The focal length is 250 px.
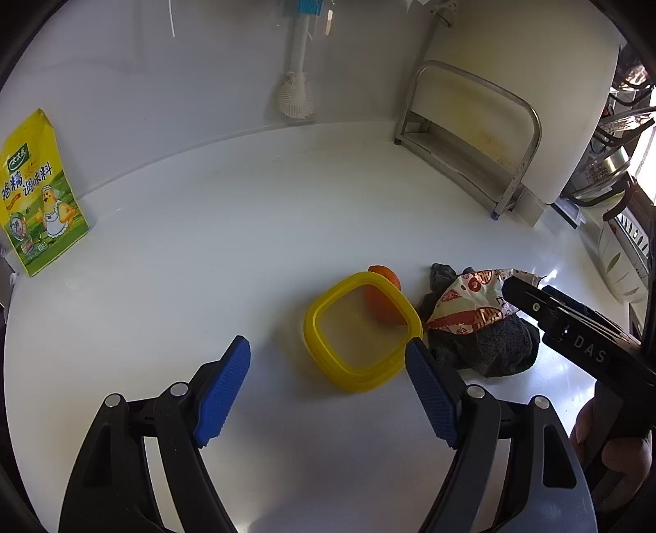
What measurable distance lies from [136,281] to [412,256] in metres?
0.249

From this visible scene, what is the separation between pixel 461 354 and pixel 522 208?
312 millimetres

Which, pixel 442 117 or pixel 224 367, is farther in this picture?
pixel 442 117

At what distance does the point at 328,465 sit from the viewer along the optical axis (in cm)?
11.5

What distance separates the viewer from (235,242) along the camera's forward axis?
208mm

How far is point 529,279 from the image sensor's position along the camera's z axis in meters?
0.155

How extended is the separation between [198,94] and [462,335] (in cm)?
33.8

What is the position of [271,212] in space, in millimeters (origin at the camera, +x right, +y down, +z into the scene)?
(-55, -61, 236)

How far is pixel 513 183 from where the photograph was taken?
24.0 centimetres

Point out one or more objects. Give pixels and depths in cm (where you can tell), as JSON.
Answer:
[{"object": "crumpled snack wrapper", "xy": [472, 304], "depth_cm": 14.3}, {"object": "yellow lid", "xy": [361, 330], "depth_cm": 17.2}, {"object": "orange fruit", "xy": [383, 301], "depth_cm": 16.5}, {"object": "yellow seasoning pouch", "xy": [37, 193]}, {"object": "dark grey sock", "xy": [488, 349], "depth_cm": 14.4}]

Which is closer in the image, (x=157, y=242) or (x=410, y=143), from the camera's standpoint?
(x=157, y=242)

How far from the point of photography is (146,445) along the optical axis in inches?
3.92

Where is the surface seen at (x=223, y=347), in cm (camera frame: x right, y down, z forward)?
(-6.9, 4.8, 15.2)

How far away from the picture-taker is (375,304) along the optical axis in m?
0.171

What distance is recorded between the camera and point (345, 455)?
0.119 metres

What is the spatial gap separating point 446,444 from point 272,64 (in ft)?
1.286

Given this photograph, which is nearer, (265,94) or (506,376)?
(506,376)

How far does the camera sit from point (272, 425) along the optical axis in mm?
126
